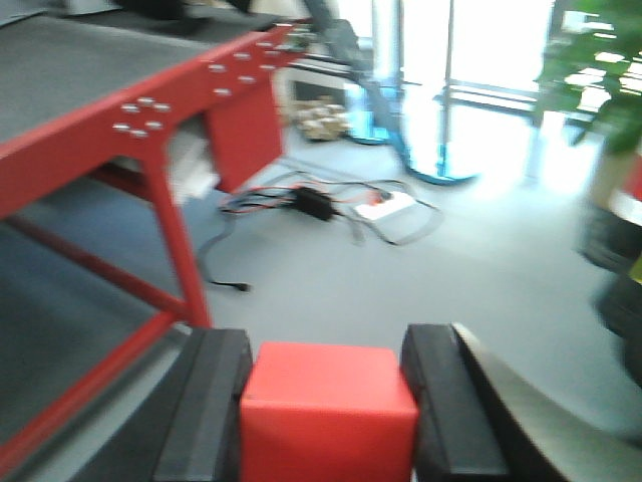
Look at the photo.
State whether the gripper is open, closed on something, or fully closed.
Closed on something
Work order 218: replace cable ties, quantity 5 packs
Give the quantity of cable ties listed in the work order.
5 packs
The grey floor at column 482, row 261 closer than 4 m to the lens?
Yes
In terms of distance from the camera, by what margin does the red-framed grey-topped counter at column 120, row 110 exceed the small matte red cube at column 328, row 427? Measure in meters. Answer in a sentence.
The difference in camera distance, the red-framed grey-topped counter at column 120, row 110 minus the small matte red cube at column 328, row 427, is 0.81 m.
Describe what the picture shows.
A dark two-fingered gripper holds a red block in the foreground, with a red-framed table, cables on a grey floor, a green plant and a bright window area behind it.
